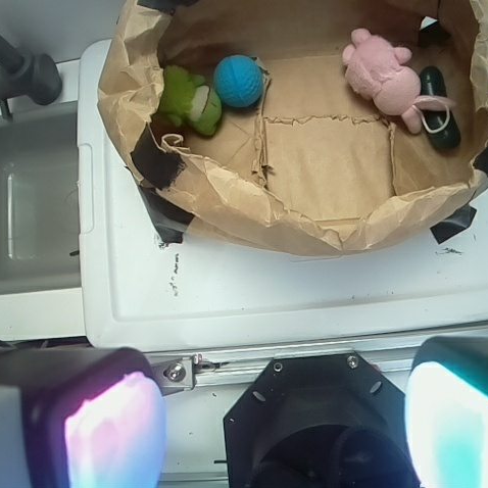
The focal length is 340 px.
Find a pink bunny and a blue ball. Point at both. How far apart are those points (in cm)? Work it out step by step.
Pink bunny: pixel (382, 74), depth: about 25.5 cm
Blue ball: pixel (238, 81), depth: about 26.2 cm
Difference in the image plane: about 11.2 cm
Depth difference = 26.2 - 25.5 = 0.7 cm
Distance = sqrt(difference in the image plane^2 + depth difference^2) = sqrt(11.2^2 + 0.7^2) = 11.2 cm
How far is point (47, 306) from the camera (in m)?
0.298
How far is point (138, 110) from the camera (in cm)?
18.6
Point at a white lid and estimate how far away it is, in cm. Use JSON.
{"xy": [321, 296], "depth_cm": 28.6}
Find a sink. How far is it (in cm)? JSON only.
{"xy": [14, 214], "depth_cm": 39.0}
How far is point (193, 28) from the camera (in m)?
0.271
